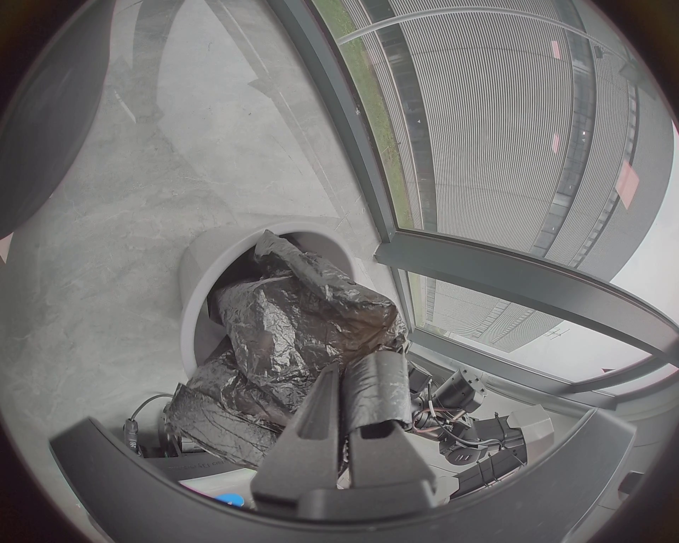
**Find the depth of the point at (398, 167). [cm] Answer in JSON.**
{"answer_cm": 53.8}

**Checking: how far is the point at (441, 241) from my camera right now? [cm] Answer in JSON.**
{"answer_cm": 67.6}

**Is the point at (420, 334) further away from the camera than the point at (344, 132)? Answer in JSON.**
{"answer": true}

